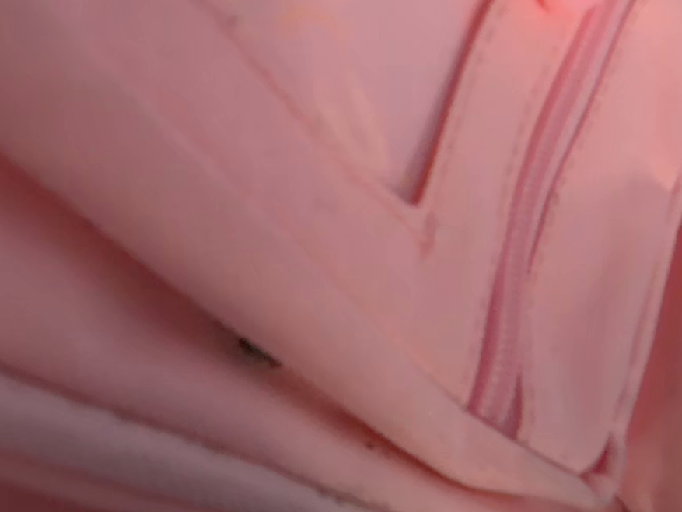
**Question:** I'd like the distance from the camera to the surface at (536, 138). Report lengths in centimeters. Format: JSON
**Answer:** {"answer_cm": 10.4}

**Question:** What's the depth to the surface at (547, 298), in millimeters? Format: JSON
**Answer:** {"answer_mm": 115}

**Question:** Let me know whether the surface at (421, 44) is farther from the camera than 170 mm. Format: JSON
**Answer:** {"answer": false}

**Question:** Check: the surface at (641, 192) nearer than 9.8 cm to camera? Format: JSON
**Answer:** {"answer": false}

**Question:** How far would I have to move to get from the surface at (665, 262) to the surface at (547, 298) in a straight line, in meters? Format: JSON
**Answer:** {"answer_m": 0.048}

